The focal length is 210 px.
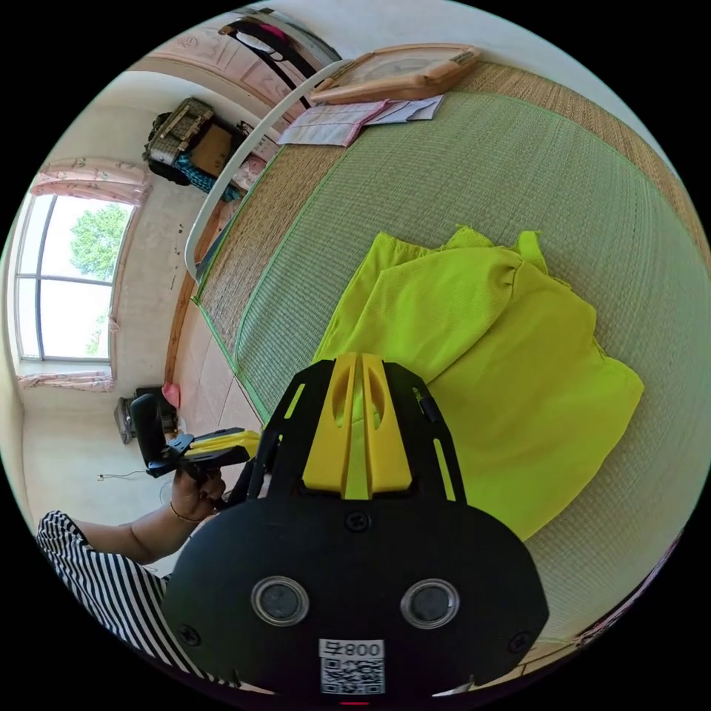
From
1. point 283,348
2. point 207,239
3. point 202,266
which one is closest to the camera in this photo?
point 283,348

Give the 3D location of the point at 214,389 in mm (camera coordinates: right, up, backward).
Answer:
(-1540, -315, -1915)

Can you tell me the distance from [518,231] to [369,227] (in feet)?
0.745

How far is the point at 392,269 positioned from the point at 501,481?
10.70 inches

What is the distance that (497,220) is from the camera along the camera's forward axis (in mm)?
209

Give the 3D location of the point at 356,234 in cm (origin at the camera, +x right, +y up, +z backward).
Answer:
(-0.3, 21.1, -31.2)

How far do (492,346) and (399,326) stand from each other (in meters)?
0.101

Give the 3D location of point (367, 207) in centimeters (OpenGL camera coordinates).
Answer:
(1.7, 26.2, -30.2)

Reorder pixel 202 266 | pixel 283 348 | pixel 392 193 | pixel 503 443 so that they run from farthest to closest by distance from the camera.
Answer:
1. pixel 202 266
2. pixel 283 348
3. pixel 392 193
4. pixel 503 443

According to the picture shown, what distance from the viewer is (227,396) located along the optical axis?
5.823 ft

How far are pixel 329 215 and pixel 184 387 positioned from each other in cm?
340.1

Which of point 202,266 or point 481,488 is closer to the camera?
point 481,488

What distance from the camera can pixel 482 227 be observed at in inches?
8.67

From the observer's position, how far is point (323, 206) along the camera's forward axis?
0.346 m

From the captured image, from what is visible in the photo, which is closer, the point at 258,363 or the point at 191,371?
the point at 258,363

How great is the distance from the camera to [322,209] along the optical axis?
0.346 metres

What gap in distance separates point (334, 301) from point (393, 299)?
5.14 inches

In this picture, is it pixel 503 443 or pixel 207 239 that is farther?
pixel 207 239

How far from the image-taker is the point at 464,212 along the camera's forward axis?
0.230m

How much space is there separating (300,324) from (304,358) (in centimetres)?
6.3

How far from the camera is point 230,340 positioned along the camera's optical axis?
0.472 m

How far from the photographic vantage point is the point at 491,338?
0.594 ft

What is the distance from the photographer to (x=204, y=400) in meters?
2.077
